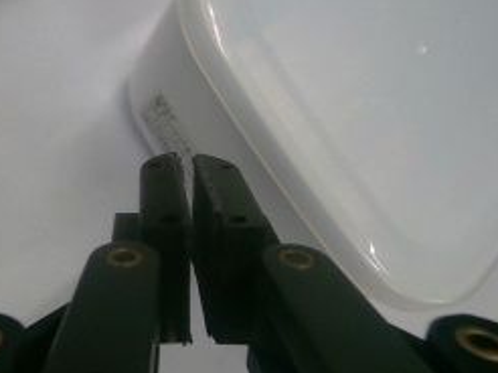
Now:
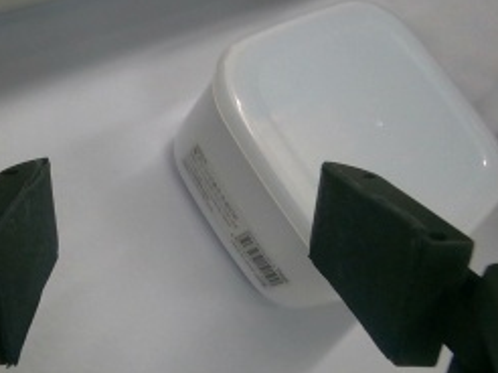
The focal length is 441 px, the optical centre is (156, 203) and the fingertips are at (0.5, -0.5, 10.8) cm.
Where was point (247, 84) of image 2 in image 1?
out of view
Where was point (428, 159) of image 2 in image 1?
[479, 97]
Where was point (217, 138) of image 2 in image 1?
[185, 82]
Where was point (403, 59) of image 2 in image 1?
out of view
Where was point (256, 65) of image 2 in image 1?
out of view
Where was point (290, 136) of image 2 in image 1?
[286, 64]
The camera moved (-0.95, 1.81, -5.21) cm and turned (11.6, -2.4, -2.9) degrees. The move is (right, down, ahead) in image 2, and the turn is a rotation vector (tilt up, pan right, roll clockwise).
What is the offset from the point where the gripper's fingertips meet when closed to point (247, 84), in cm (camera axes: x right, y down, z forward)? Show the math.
In image 1: out of view, so can't triangulate
Estimated depth ≈ 16.0 cm
Right of the camera = (x − centre x) × depth ÷ focal length = (247 − 156) × 16.0 ÷ 441 = 3.3 cm
Down from the camera = (y − centre y) × depth ÷ focal length = (84 − 203) × 16.0 ÷ 441 = -4.3 cm
From the fingertips = (right, down, depth) − fingertips = (3.3, -4.3, 16.0) − (0.5, -0.5, 10.8) = (2.8, -3.8, 5.2) cm
Would closing now pinch that exact spot? no
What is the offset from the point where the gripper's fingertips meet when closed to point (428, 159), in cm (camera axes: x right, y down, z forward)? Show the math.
In image 1: (479, 97)
Lens distortion: small
With the camera's turn undone = (479, 97) rotated by (-11.6, 2.4, 2.9) degrees = (503, 203)
Disparity in x = 503 − 428 = 75 px
Pixels from centre = 503 − 156 = 347 px
Depth = (focal length × move right − pixels from centre × move ahead) ÷ disparity = (441 × (-0.95) − 347 × (-5.21)) ÷ 75 = (-418.95 − (-1807.87)) ÷ 75 = 1388.92 ÷ 75 = 18.5 cm
Right of the camera = (x − centre x) × depth ÷ focal length = (428 − 156) × 18.5 ÷ 441 = 11.4 cm
Down from the camera = (y − centre y) × depth ÷ focal length = (159 − 203) × 18.5 ÷ 441 = -1.8 cm
From the fingertips = (right, down, depth) − fingertips = (11.4, -1.8, 18.5) − (0.5, -0.5, 10.8) = (10.9, -1.3, 7.7) cm
Would closing now pinch that exact spot? no
